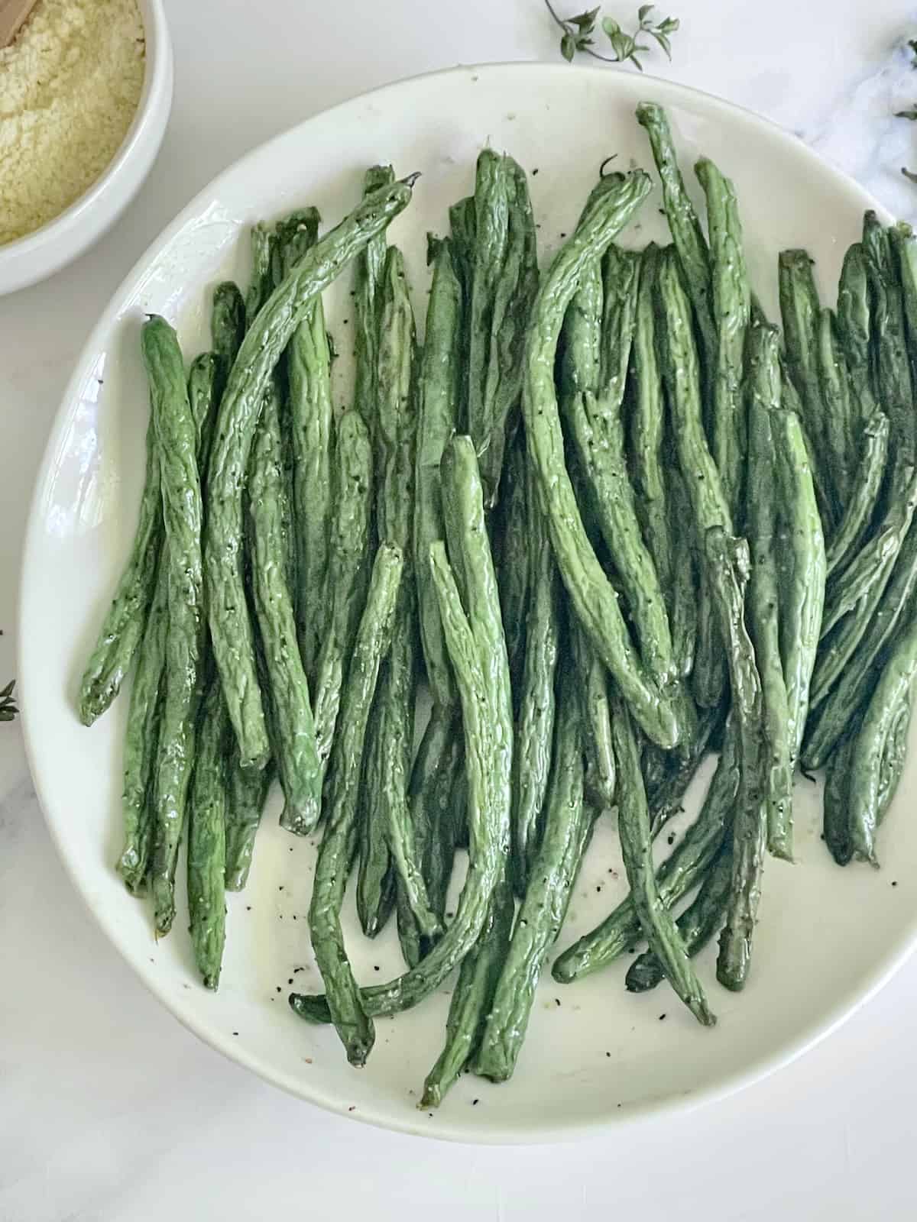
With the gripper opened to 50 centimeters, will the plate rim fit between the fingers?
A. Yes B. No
A. Yes
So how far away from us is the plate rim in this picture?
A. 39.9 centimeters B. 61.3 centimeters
A. 39.9 centimeters
